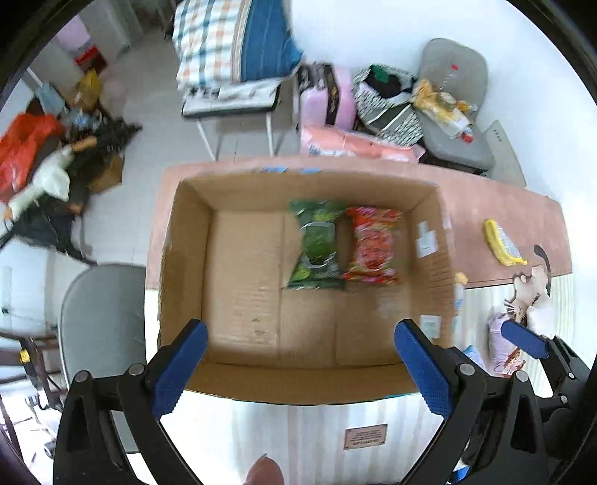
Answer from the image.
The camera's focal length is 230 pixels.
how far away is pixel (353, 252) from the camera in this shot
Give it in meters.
~0.313 meters
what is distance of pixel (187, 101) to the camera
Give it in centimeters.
~76.8 centimeters
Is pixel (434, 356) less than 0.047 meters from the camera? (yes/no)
No
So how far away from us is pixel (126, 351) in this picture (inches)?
~11.8 inches
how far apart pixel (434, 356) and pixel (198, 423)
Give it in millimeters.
~397 millimeters
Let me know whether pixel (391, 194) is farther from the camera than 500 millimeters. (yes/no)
No
